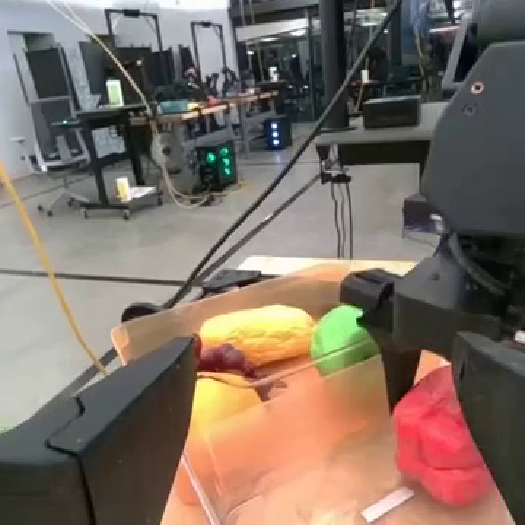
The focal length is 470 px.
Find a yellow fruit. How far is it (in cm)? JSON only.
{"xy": [269, 330], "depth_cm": 43.5}
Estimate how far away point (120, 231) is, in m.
3.801
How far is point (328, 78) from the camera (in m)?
0.953
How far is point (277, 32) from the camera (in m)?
5.362
